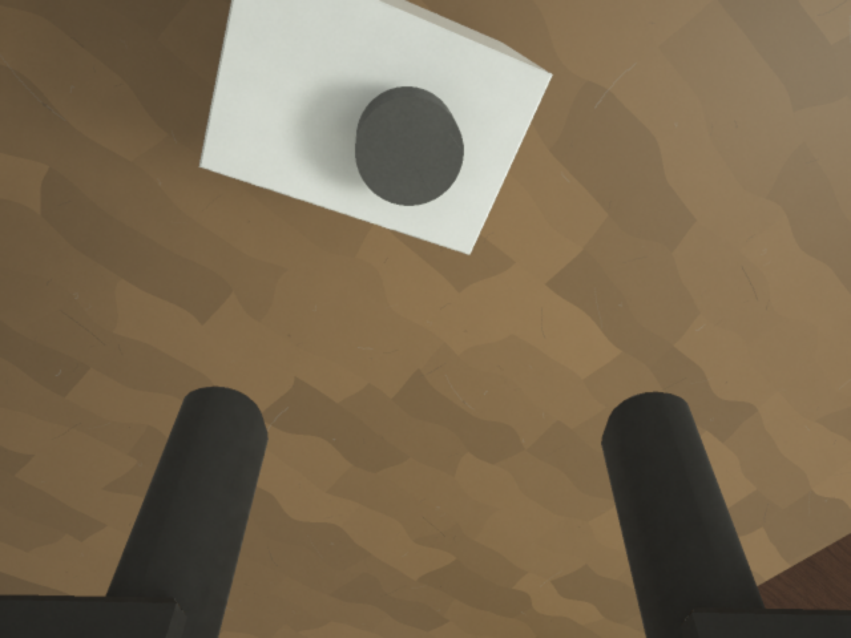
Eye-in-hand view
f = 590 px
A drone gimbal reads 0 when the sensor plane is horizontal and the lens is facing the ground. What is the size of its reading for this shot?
roughly 32°
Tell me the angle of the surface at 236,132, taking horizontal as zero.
roughly 0°
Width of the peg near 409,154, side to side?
roughly 23 millimeters
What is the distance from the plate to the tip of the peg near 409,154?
roughly 11 millimeters
